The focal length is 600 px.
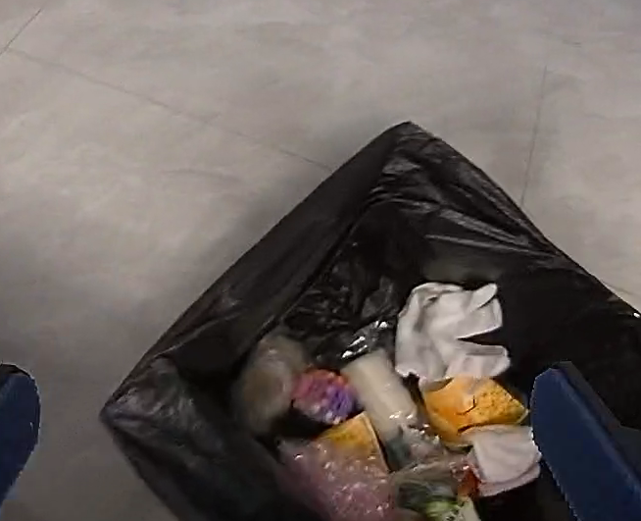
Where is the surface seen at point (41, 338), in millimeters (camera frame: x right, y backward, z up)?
(-279, -559, -81)

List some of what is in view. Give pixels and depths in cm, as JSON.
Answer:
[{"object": "plastic bag", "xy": [187, 409], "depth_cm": 34.9}, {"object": "white glove", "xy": [446, 328], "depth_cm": 52.0}, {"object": "small bottle", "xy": [378, 386], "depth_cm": 54.3}, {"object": "bin bag", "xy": [365, 217], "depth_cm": 48.4}, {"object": "grey floor", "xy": [109, 5], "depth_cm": 76.5}]

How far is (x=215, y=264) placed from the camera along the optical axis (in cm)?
62.1

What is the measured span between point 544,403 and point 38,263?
59.4cm

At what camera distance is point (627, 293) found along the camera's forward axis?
674 mm

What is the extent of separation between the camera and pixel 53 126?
0.667 metres

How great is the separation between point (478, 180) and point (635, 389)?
0.717 ft

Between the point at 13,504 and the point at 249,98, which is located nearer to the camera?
the point at 13,504

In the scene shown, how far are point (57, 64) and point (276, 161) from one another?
1.071ft

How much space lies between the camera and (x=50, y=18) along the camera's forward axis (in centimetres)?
74.2

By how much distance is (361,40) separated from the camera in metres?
0.792

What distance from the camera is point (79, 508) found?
0.496 meters

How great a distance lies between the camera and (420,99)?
75.9cm

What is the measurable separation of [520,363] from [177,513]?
0.321 m

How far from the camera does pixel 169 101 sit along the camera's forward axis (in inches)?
27.69

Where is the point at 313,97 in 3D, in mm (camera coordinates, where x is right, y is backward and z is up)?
(-8, -735, 202)

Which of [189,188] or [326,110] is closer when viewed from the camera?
[189,188]
